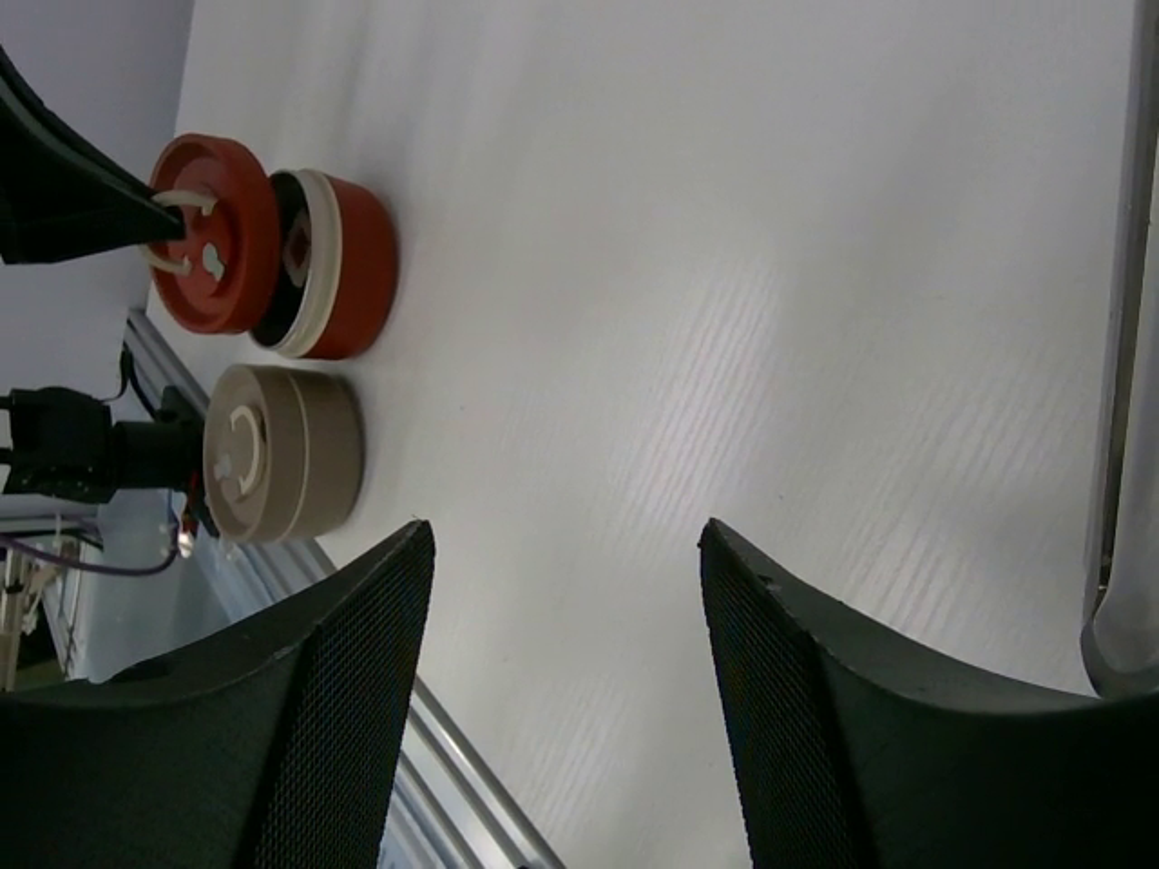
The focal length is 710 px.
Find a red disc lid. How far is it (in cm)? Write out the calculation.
Location: (214, 290)
Edges: (215, 138), (215, 332)
Apparent size = 332 - 138 = 194 px
Real size ~ 10.8 cm
Depth = focal length * real size / apparent size = 710 * 10.8 / 194 = 39.5 cm
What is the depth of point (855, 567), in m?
0.235
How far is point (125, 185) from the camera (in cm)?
37.1
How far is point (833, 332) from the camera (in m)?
0.241
